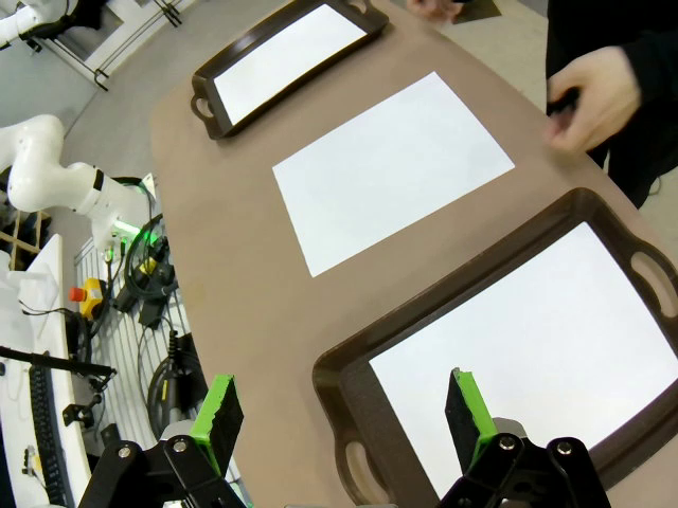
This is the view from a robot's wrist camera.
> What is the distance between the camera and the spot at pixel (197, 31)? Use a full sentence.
Relative to the camera, the spot at pixel (197, 31) sits at a depth of 281.2 cm.
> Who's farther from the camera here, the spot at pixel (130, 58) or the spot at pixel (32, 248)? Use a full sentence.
Of the spot at pixel (130, 58) and the spot at pixel (32, 248), the more remote from the camera is the spot at pixel (130, 58).
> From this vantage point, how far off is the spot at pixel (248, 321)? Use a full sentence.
The distance between the lens and the spot at pixel (248, 321) is 51.4 cm.
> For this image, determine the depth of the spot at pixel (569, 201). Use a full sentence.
The spot at pixel (569, 201) lies at roughly 37.0 cm from the camera.
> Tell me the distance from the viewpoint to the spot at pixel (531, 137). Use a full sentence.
The spot at pixel (531, 137) has a depth from the camera of 43.5 cm.
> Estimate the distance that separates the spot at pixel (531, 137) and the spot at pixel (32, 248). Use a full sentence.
In the real scene, the spot at pixel (531, 137) and the spot at pixel (32, 248) are separated by 321.9 cm, point to point.
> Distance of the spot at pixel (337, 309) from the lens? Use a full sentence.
From the lens, the spot at pixel (337, 309) is about 46.7 cm away.
